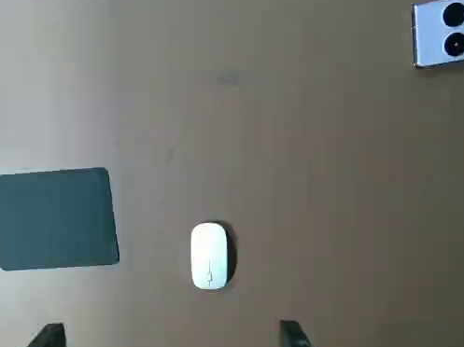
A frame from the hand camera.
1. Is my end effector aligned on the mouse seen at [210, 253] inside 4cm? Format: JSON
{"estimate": false}
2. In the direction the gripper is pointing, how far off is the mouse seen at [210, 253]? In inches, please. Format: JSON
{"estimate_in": 16.4}
